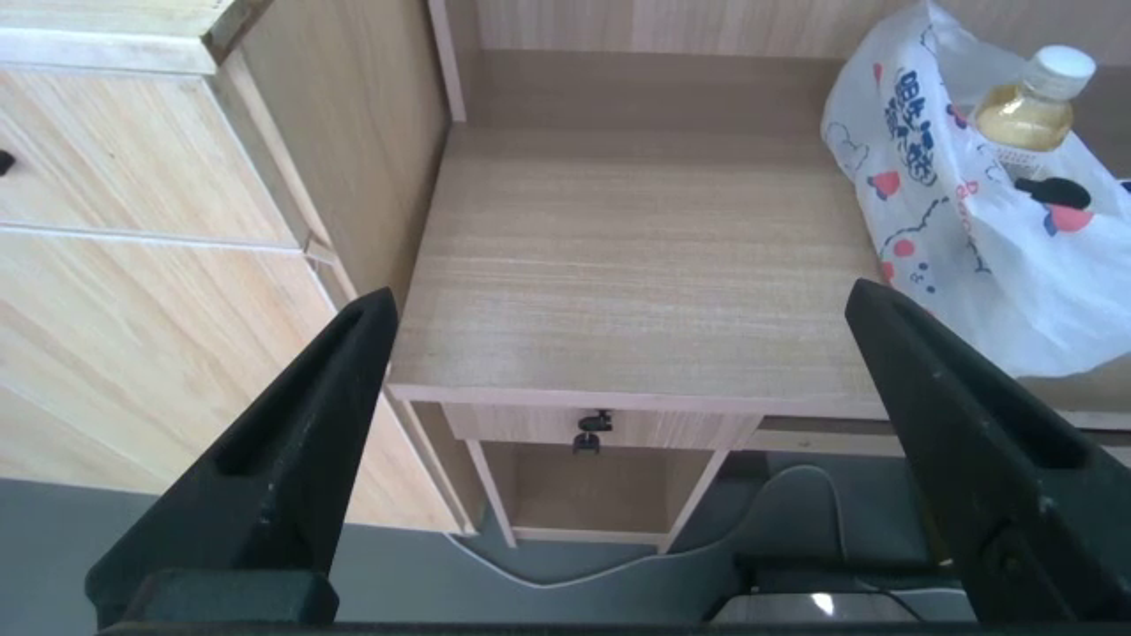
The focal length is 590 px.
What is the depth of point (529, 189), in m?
0.561
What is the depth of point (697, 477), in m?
0.714
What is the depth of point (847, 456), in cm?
112.1
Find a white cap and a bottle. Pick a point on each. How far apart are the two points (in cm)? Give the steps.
White cap: pixel (1062, 68), depth ~ 38.9 cm
Bottle: pixel (1022, 115), depth ~ 41.2 cm
Difference across the image ~ 2.5 cm
Depth difference = 41.2 - 38.9 = 2.3 cm
Straight-line distance = sqrt(difference across the image**2 + depth difference**2) = sqrt(2.5**2 + 2.3**2) = 3.4 cm
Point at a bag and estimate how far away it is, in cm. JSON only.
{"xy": [1011, 264], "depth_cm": 37.9}
